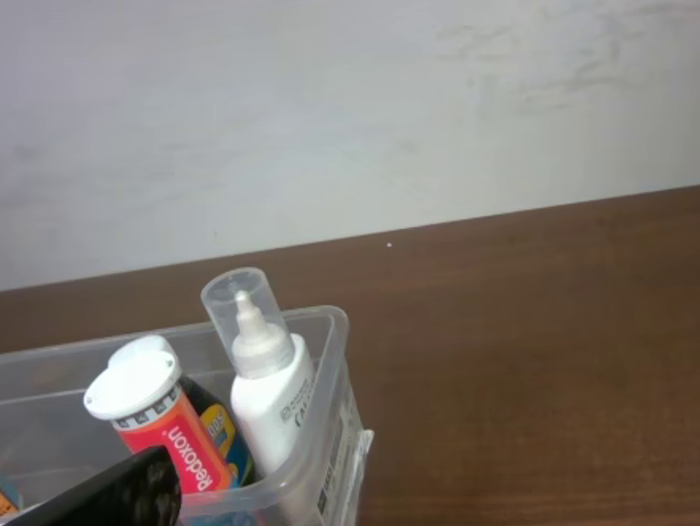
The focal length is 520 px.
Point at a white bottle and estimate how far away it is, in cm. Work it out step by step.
Position in the image: (273, 383)
Edges: (236, 376), (308, 357)
Size in the image = √((308 - 236)² + (376 - 357)²) = 74 px
Physical size ≈ 3.6 cm
Depth = focal length · physical size / size in the image = 520 · 3.6 / 74 = 25.3 cm
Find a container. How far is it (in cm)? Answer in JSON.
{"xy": [5, 415], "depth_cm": 34.8}
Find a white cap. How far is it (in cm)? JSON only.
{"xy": [135, 380], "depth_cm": 19.8}
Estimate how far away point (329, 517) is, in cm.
23.8
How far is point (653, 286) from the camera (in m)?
0.431
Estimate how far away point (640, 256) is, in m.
0.475
